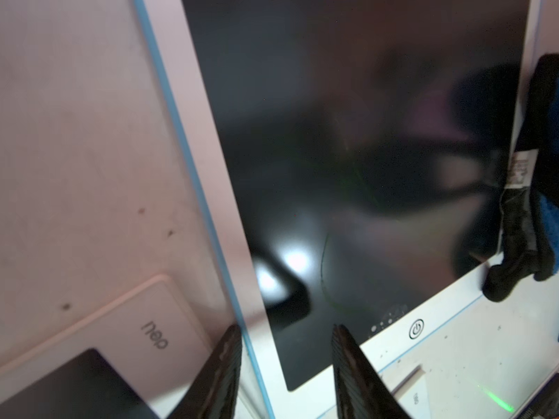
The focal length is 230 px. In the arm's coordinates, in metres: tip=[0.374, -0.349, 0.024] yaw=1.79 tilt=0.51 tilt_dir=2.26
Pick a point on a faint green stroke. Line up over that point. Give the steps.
Faint green stroke: pixel (322, 277)
Going straight down, the gripper lands at: (278, 329)
Gap right in the picture ≈ 0.021 m
Gap up in the picture ≈ 0.018 m
Picture right, in the arm's axes = (cos(yaw), sin(yaw)) = (cos(1.79), sin(1.79)) = (-0.217, 0.976)
Picture up, in the arm's axes = (-sin(yaw), cos(yaw)) = (-0.976, -0.217)
Move = gap right × picture right + gap up × picture up = 0.021 × (-0.217, 0.976) + 0.018 × (-0.976, -0.217) = (-0.022, 0.017) m
Goal = tip + move = (0.374, -0.349) + (-0.022, 0.017) = (0.352, -0.332) m
Distance to move = √((-0.022)² + 0.017²) = 0.028 m
Lined up already (within 0.02 m)? 0.028 ≥ 0.02, so no
